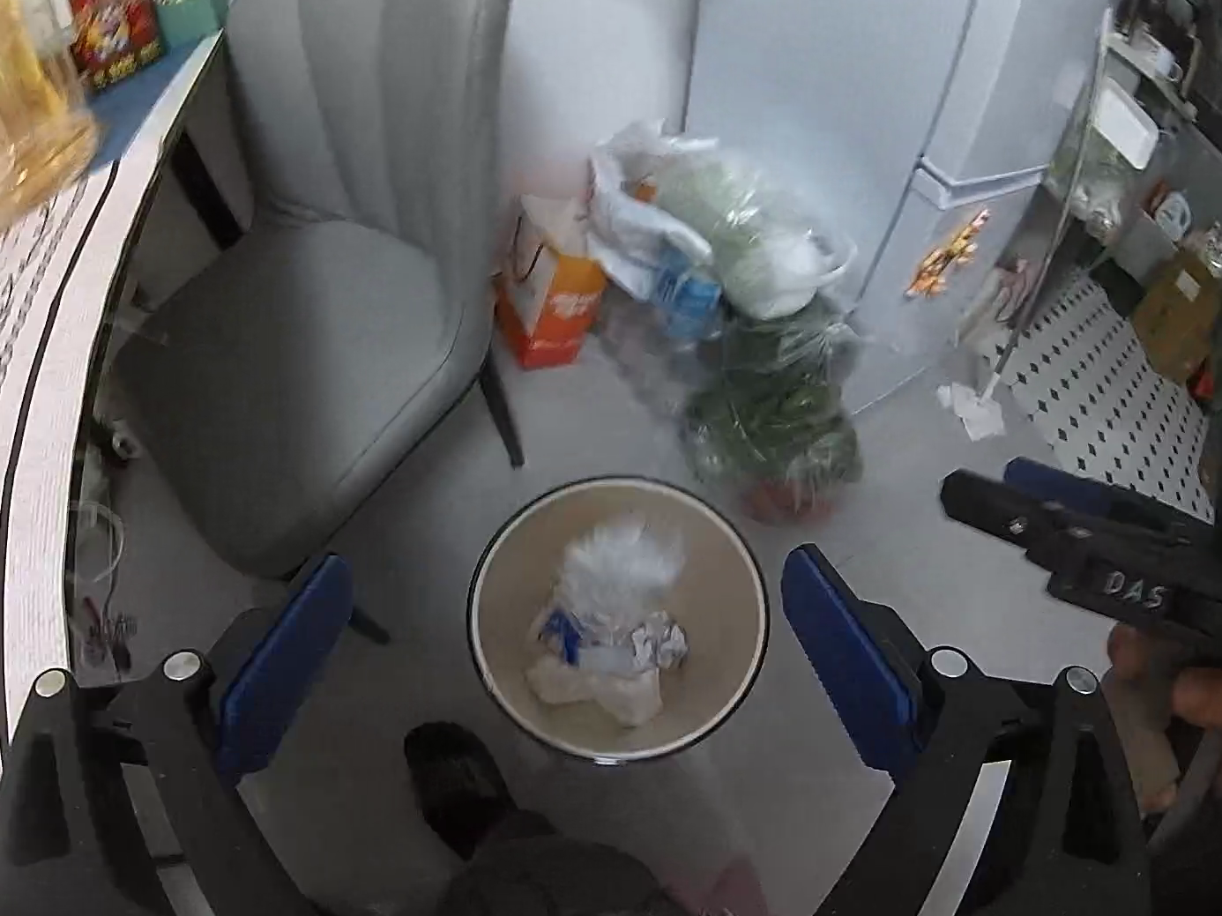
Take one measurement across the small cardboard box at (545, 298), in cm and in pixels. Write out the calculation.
Actual span ≈ 32.8 cm
Opposite edges: (525, 368), (575, 201)
Apparent span = √((575 − 525)² + (368 − 201)²) = 174 px
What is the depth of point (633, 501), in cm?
48.3
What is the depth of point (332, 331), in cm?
54.1
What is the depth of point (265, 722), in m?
0.065
